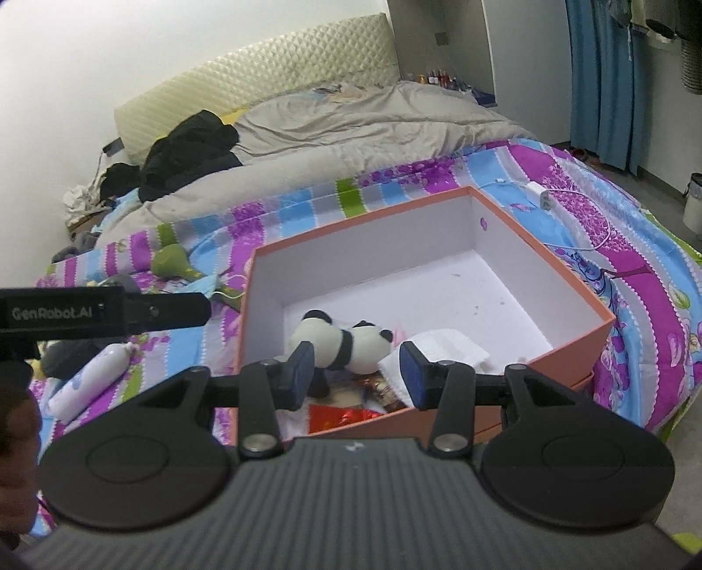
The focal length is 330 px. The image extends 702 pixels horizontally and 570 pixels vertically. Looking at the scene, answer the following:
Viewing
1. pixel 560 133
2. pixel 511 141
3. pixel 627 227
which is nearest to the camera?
pixel 627 227

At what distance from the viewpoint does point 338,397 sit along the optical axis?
0.325 m

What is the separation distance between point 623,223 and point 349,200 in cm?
57.7

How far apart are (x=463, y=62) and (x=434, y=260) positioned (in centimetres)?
189.4

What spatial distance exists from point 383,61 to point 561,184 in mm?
1633

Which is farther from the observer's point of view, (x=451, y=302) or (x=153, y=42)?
(x=153, y=42)

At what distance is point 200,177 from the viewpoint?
38.95 inches

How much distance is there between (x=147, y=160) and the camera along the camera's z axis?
1.164m

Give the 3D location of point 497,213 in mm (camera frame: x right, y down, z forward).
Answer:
(188, -80, 402)

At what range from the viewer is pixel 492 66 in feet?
4.903

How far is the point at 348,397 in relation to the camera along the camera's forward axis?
33.0 cm

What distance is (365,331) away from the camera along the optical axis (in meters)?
0.339

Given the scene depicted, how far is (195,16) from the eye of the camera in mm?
1374

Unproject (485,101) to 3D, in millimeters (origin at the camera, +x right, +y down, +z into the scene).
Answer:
(760, -1012, 1621)

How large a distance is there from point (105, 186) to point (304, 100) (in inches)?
56.42

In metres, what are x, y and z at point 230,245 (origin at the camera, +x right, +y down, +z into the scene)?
(-0.289, -0.064, 0.711)

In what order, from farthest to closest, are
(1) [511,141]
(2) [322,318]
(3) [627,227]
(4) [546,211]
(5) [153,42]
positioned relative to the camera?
1. (5) [153,42]
2. (1) [511,141]
3. (4) [546,211]
4. (3) [627,227]
5. (2) [322,318]

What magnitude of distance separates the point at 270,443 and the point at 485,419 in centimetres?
24.8

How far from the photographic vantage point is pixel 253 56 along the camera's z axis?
157.8 centimetres

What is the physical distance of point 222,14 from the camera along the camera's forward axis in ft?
4.648

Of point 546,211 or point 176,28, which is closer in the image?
point 546,211

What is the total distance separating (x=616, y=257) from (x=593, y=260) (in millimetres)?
51

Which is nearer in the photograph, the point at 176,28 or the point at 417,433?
the point at 417,433
